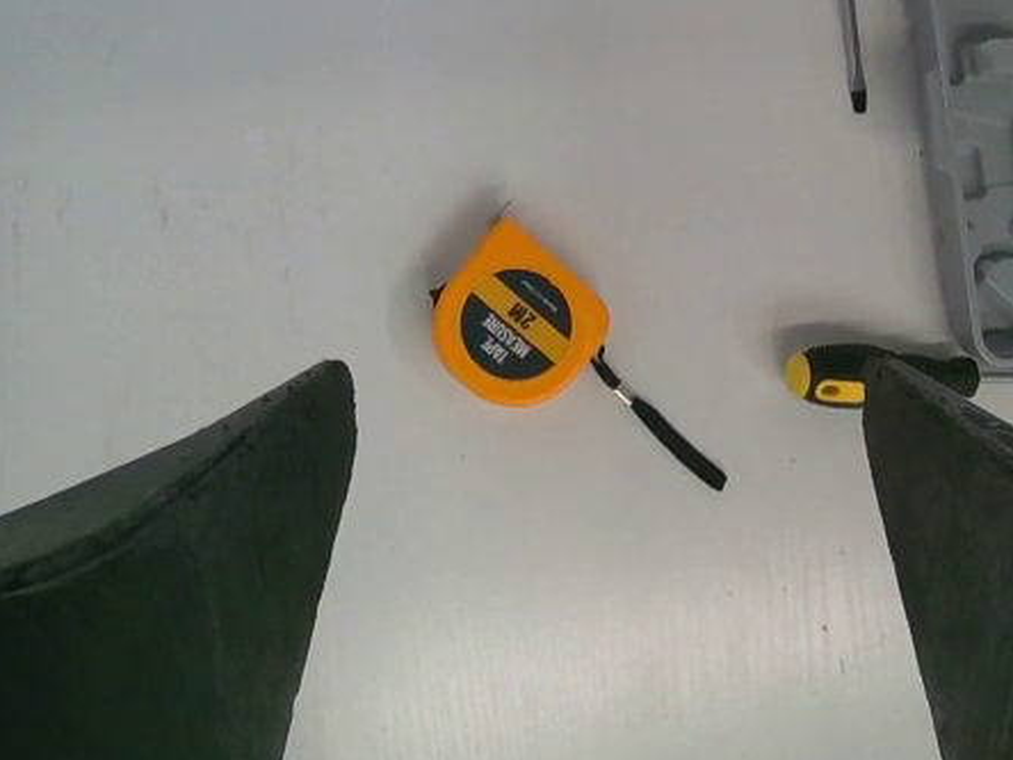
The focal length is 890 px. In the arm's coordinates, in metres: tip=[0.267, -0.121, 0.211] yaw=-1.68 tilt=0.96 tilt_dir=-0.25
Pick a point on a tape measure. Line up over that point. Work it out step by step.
Tape measure: pixel (519, 322)
Spot straight below the gripper: (512, 358)
Offset right in the image ≈ 0.002 m
Offset up in the image ≈ 0.012 m
Image right, in the arm's axes = (cos(yaw), sin(yaw)) = (cos(-1.68), sin(-1.68)) = (-0.109, -0.994)
Image up, in the arm's axes = (-sin(yaw), cos(yaw)) = (0.994, -0.109)
Move = offset right * image right + offset up * image up = 0.002 * (-0.109, -0.994) + 0.012 * (0.994, -0.109) = (0.012, -0.003) m
Goal = tip + move = (0.267, -0.121) + (0.012, -0.003) = (0.279, -0.124) m
Distance to move = sqrt(0.012^2 + (-0.003)^2) = 0.012 m
Lined up before moving (within 0.02 m)? 0.012 < 0.02, so yes
